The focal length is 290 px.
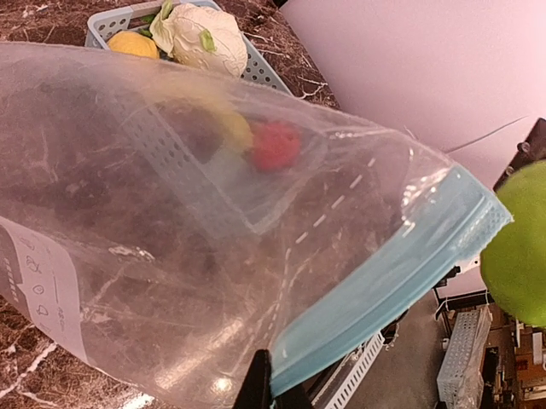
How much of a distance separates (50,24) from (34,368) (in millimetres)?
406

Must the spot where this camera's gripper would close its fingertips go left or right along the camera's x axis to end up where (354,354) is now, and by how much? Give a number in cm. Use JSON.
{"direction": "right", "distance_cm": 14.7}

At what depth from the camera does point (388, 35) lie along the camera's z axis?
1.932 feet

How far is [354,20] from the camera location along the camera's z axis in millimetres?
629

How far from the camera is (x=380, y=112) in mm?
679

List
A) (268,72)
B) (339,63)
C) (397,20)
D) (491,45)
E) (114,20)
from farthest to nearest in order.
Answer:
(339,63) > (397,20) > (491,45) > (268,72) > (114,20)

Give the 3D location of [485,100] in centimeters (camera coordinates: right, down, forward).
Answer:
(49.4, -23.7, 49.7)

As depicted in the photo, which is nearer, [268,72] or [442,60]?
[268,72]

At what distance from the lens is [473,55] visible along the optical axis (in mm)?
478

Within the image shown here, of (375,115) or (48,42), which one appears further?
(375,115)

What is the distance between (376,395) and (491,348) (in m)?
3.783

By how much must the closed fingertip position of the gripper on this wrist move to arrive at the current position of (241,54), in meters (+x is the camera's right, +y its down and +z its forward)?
(-0.027, -0.211, 0.185)

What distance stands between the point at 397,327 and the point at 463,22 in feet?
2.276

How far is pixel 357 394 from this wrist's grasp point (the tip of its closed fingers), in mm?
444

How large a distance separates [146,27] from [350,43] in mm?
556

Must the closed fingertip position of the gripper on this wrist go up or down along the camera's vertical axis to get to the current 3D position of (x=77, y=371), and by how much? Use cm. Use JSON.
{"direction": "down", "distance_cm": 9.9}

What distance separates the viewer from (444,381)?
1.828 ft

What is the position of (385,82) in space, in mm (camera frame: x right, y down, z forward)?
(298, -307, 643)

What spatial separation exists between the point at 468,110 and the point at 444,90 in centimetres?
7.2

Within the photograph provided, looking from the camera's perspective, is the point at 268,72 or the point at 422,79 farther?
the point at 422,79

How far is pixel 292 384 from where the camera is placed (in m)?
0.068

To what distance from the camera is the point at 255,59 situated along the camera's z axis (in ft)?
1.250

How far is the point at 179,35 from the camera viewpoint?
0.877ft

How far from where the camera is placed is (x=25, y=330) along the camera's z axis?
0.182 metres

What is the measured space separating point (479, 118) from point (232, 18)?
579mm

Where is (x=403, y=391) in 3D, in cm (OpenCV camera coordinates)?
(30.3, 40.7, 50.1)

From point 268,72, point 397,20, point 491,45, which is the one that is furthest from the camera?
point 397,20
